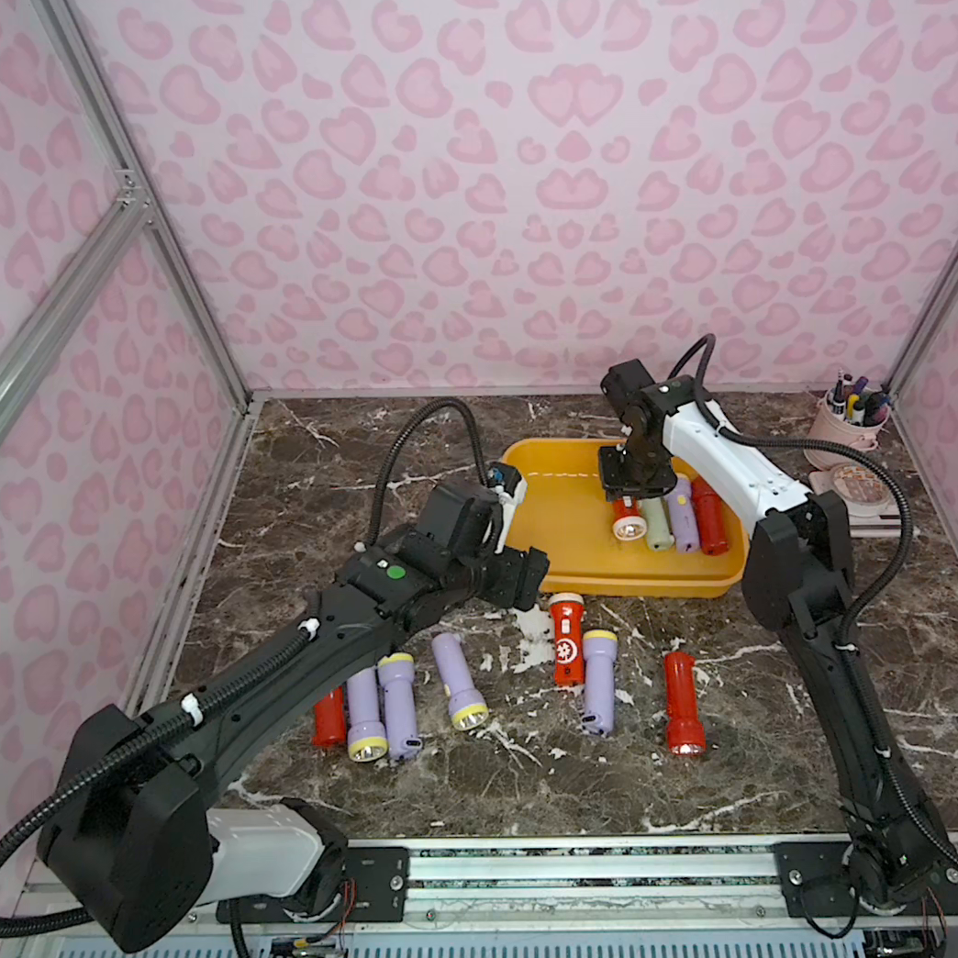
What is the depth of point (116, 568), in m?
0.929
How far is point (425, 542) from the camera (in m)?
0.626
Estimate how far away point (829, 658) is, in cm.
66.4
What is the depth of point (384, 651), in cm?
57.0
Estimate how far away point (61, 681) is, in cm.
83.0
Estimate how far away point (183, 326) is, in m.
1.102
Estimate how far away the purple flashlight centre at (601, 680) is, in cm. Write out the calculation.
Real size ≈ 12.5 cm
Opposite edges: (601, 629), (601, 732)
Size in pixels = 732 − 629 = 103 px
Focal length ≈ 690 px
Distance from the camera = focal length × real size ÷ size in pixels = 690 × 12.5 ÷ 103 = 83.7 cm
